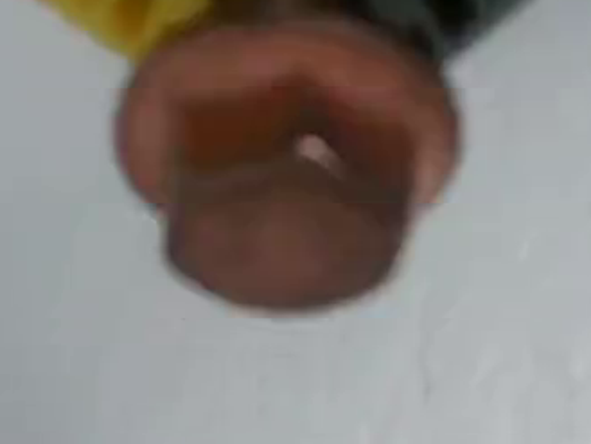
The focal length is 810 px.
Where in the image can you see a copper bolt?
(288, 173)

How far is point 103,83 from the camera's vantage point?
263 mm

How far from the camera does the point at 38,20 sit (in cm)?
25.7

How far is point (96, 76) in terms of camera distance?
262 mm

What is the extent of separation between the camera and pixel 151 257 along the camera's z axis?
0.880 feet
